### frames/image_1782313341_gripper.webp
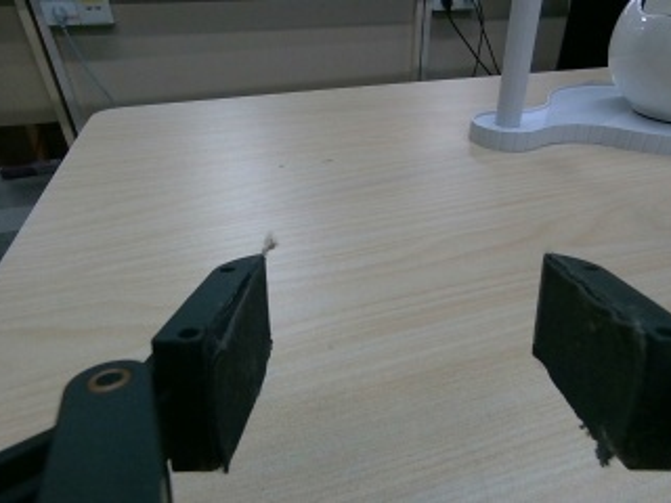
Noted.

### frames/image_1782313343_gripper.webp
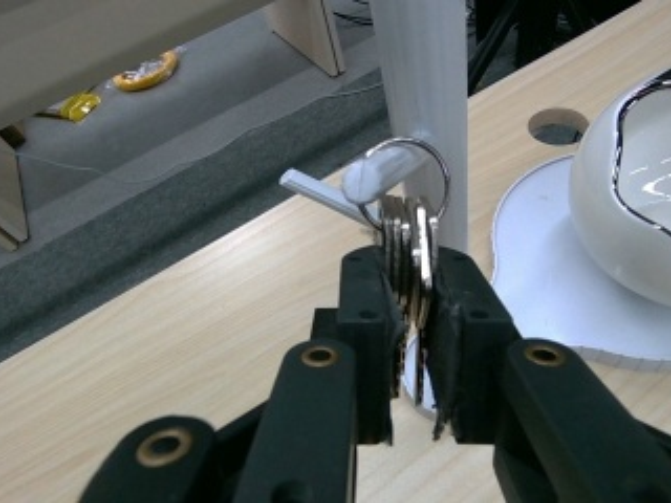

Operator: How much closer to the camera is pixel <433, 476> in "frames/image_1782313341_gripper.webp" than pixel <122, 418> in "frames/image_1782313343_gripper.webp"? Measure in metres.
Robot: 0.176 metres
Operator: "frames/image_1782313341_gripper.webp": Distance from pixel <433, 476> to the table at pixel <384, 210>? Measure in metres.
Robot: 0.164 metres
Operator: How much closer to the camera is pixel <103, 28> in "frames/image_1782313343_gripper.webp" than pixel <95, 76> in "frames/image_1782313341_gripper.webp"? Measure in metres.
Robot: 0.241 metres
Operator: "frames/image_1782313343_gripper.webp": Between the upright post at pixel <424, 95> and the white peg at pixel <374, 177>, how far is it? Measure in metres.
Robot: 0.030 metres
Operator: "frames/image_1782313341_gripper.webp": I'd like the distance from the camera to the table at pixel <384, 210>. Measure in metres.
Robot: 0.269 metres
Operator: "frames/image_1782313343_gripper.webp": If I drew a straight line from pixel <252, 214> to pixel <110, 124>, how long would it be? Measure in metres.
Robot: 0.872 metres
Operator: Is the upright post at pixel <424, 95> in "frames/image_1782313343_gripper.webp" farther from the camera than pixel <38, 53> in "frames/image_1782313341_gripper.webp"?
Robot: no
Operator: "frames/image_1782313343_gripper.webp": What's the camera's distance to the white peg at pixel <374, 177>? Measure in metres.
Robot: 0.148 metres
